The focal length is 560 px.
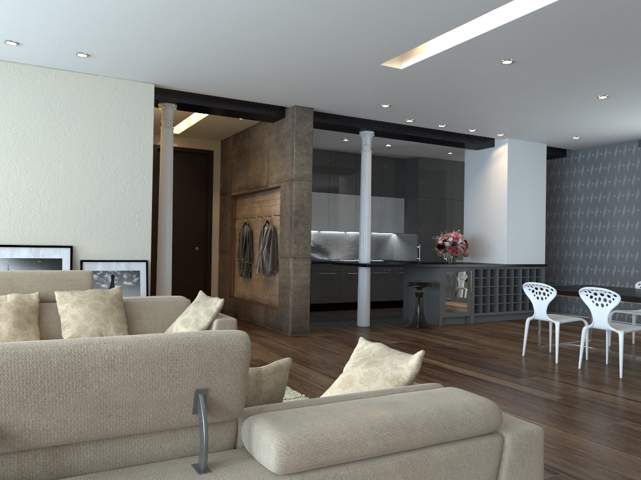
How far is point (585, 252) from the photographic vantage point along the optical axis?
980cm

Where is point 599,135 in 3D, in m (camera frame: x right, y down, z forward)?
(4.40, -1.64, 8.75)

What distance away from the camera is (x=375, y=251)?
1146 centimetres

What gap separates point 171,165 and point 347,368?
16.5 ft

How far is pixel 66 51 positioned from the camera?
5295 millimetres

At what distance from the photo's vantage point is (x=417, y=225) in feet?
36.1

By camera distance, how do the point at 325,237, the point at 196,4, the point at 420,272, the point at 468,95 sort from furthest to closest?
the point at 325,237 → the point at 420,272 → the point at 468,95 → the point at 196,4

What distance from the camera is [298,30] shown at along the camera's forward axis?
15.4 feet

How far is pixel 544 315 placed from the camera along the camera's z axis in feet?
19.5

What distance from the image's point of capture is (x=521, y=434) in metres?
1.82

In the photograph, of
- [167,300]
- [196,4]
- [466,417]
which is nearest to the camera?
[466,417]

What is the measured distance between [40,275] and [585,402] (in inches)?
174

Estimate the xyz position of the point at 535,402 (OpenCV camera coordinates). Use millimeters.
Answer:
(1662, 1260, 4290)

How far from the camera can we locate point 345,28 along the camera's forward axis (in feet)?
15.1

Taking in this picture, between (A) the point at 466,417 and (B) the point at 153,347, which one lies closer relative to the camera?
(B) the point at 153,347

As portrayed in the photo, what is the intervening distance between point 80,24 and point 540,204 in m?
7.57

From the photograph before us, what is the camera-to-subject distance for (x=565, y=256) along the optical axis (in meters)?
10.2

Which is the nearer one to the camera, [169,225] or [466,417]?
[466,417]

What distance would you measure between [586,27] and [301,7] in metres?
2.32

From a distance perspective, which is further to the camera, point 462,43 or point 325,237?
point 325,237

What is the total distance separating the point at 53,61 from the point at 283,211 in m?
3.19

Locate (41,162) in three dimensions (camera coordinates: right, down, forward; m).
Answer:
(-2.90, -0.80, 5.75)

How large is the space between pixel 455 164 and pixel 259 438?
418 inches
